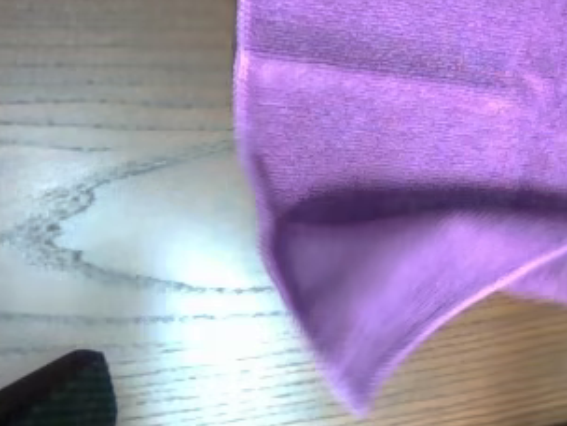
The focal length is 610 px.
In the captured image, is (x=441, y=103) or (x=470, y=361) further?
(x=470, y=361)

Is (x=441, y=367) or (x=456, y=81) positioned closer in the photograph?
(x=456, y=81)

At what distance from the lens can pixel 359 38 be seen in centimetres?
25.1

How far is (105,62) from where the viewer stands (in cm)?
24.4

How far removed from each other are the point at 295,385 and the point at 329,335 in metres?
0.03

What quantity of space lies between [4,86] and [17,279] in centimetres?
8.1

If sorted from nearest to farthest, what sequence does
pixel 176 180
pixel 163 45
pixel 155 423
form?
pixel 163 45
pixel 176 180
pixel 155 423

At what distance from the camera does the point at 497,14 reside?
253 mm

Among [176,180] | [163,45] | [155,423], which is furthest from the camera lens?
[155,423]

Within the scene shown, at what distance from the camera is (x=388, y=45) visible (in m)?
0.25

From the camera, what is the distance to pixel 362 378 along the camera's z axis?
31.7 cm

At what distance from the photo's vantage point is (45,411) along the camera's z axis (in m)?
0.09

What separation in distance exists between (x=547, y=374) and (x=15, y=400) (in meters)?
0.32

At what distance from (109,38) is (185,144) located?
5.1cm

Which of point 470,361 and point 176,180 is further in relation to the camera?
point 470,361

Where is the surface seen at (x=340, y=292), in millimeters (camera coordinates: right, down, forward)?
(28, 38, 296)

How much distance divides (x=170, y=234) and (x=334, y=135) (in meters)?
0.08

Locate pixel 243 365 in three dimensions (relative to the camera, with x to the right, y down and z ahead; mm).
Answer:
(-18, 73, 305)

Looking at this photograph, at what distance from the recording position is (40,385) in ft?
0.28

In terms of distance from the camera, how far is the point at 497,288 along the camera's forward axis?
0.31m

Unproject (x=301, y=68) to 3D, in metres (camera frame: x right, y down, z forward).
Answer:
(0.008, -0.061, 0.253)

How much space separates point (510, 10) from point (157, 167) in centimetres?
16.8

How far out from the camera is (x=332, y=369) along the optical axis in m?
0.31
